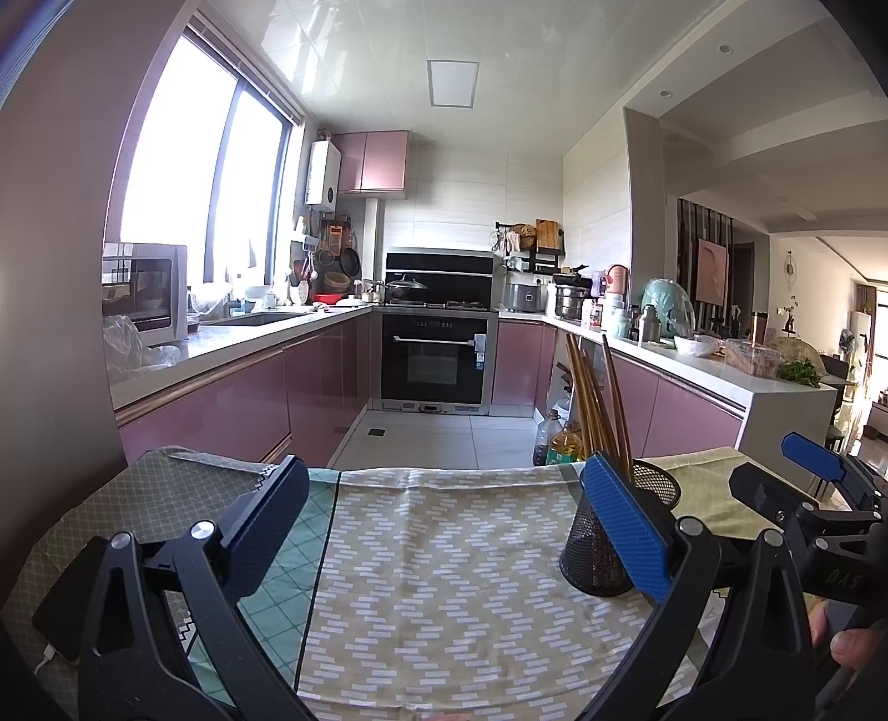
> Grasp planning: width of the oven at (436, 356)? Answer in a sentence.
From the image, the width of the oven at (436, 356) is estimated at 0.82 m.
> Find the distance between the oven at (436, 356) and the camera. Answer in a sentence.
The range from the camera to the oven at (436, 356) is 2.49 m.
